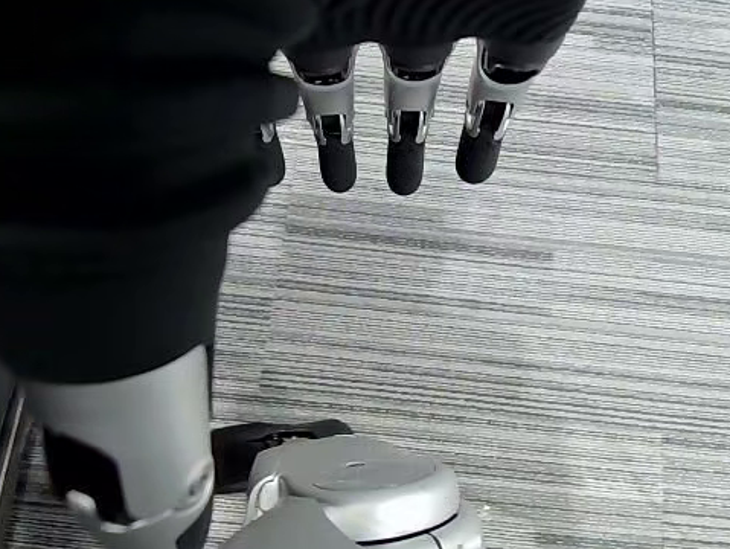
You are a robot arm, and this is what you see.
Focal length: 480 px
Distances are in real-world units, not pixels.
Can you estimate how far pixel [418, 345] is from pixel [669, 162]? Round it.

roughly 39 cm

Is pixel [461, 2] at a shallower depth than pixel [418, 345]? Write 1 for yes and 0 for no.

1

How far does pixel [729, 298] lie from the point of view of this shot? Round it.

Approximately 56 cm.

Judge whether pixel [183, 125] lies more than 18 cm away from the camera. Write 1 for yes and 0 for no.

0

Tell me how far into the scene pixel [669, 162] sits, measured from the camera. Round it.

Approximately 61 cm.

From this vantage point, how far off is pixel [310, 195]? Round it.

The camera is 58 cm from pixel [310, 195].

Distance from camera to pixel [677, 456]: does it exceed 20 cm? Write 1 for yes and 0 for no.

1

